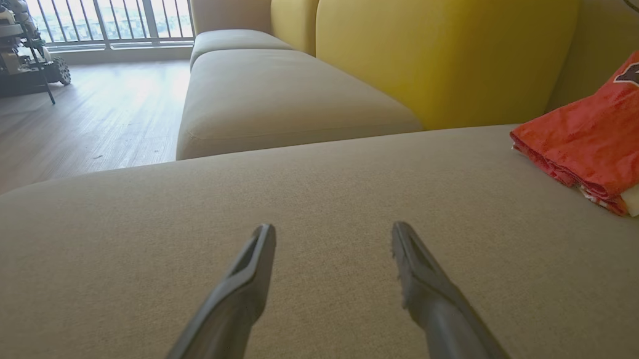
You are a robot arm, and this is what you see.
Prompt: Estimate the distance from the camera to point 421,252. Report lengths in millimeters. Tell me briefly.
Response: About 86 mm from the camera.

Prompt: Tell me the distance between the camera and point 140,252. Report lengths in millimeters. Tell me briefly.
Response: Somewhere near 250 mm.

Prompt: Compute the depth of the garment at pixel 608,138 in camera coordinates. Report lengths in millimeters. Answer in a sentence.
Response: The camera is 336 mm from the garment at pixel 608,138.

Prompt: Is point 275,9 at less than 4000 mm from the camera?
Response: Yes

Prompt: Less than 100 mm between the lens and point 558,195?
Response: No

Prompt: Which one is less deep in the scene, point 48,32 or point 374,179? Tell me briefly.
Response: Point 374,179, it seems.

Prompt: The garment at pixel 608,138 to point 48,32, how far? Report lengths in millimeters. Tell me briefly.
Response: Straight line: 4341 mm.

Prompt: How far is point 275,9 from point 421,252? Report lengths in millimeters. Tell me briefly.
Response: Around 2658 mm.

